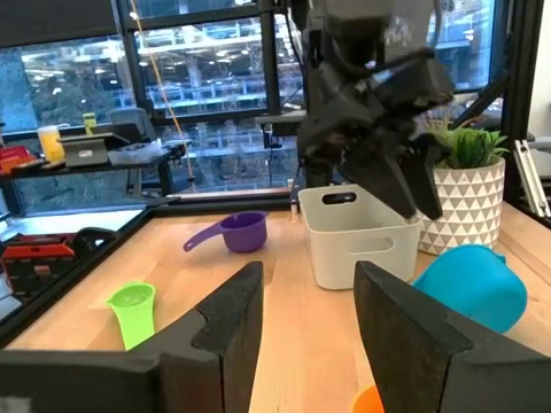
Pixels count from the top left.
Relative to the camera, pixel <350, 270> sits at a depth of 44 centimetres.
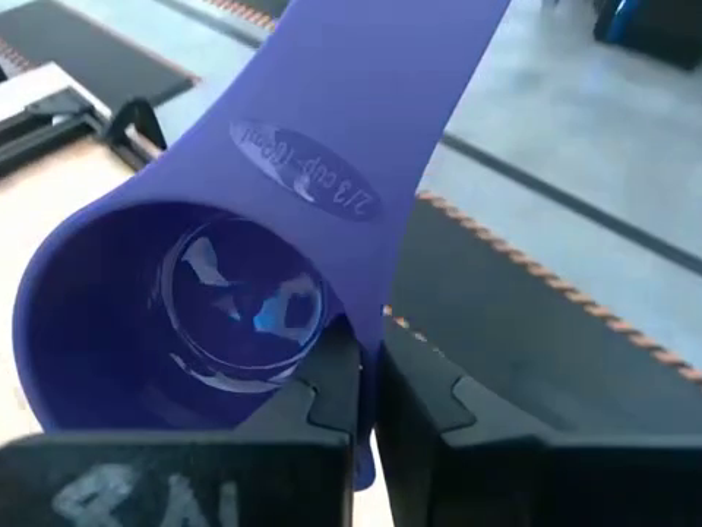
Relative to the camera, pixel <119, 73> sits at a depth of 215 centimetres.
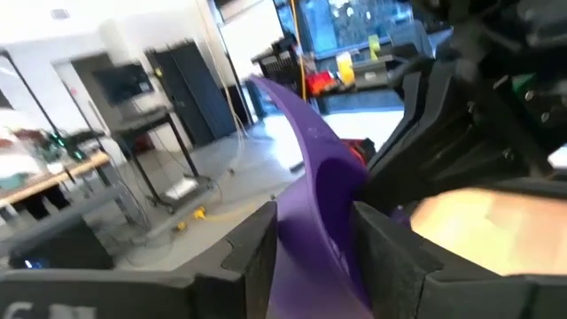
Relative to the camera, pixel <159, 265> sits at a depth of 203 centimetres.
